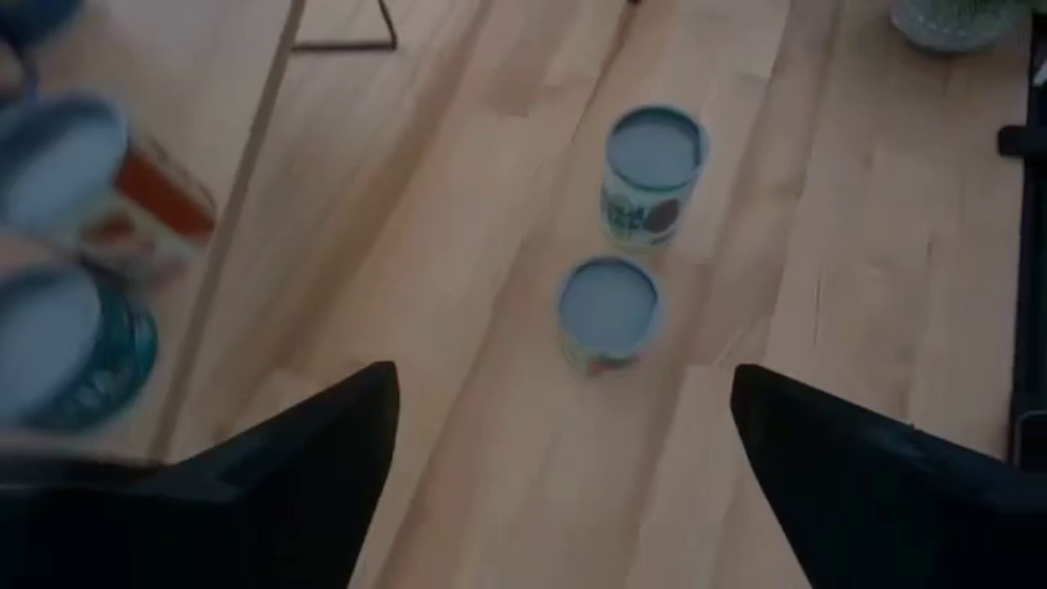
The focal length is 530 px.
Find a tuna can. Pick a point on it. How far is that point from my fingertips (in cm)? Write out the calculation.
Where the fingertips would meet: pixel (575, 392), depth ≈ 11.0 cm
Tuna can: pixel (656, 156), depth ≈ 33.5 cm
Forward = object depth − fingertip depth = 33.5 − 11.0 = 22.5 cm
Right of the fingertips ≈ 7.2 cm
Down from the fingertips ≈ -11.0 cm
Total distance = √(forward² + right² + down²) = √(22.5² + 7.2² + (-11.0)²) = 26.1 cm
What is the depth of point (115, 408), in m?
0.216
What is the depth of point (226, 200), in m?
0.260
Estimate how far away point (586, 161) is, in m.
0.436
